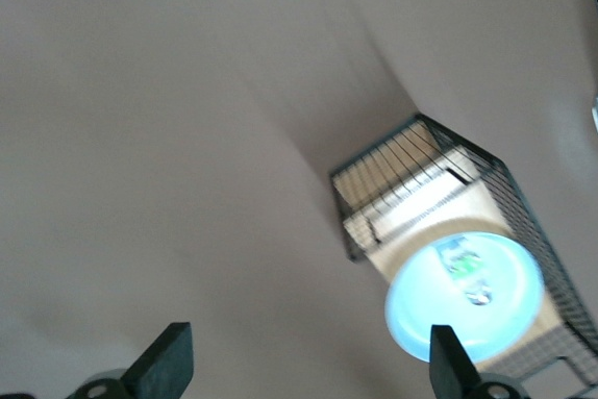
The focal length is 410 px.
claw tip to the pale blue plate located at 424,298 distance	35.4 centimeters
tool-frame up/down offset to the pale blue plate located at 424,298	down by 9.3 centimeters
